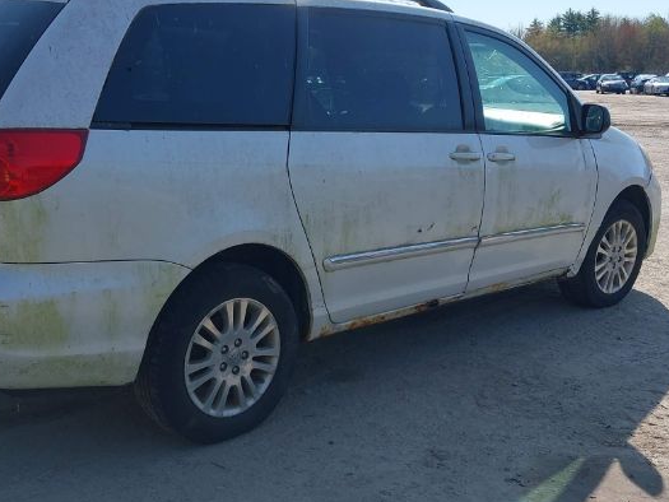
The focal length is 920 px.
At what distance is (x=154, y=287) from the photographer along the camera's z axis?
143 inches

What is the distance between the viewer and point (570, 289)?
637 cm

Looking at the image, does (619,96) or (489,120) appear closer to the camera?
(489,120)

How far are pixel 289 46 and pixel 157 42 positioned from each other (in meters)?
0.72

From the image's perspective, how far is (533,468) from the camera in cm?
402

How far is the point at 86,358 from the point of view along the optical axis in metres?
3.54

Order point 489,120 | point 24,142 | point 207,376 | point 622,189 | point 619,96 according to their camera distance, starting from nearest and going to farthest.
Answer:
point 24,142, point 207,376, point 489,120, point 622,189, point 619,96

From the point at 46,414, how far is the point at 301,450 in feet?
4.05

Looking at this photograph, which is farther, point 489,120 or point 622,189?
point 622,189

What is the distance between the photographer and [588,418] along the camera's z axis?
4566 millimetres

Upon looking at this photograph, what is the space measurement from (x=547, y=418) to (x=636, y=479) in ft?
2.09

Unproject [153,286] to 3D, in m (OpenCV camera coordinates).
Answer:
(-0.72, 0.14, 3.63)

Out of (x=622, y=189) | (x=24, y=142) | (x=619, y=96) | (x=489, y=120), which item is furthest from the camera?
(x=619, y=96)

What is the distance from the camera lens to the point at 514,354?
5.44m

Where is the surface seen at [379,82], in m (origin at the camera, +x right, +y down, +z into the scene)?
(0.22, -0.85, 4.66)

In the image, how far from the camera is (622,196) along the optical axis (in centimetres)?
647

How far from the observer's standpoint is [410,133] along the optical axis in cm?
472

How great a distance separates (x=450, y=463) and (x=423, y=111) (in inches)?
72.5

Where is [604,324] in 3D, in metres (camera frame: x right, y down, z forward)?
(1.76, 0.48, 6.13)

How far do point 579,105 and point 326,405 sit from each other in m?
2.73

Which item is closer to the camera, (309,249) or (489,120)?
(309,249)

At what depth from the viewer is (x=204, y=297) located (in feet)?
12.5

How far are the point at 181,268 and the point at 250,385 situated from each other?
742 millimetres
